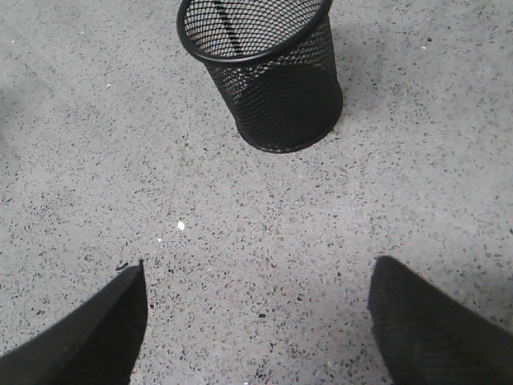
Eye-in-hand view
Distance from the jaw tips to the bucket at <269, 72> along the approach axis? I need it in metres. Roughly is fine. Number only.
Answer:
0.12
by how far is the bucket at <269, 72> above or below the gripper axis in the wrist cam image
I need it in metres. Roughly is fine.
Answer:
up 0.05
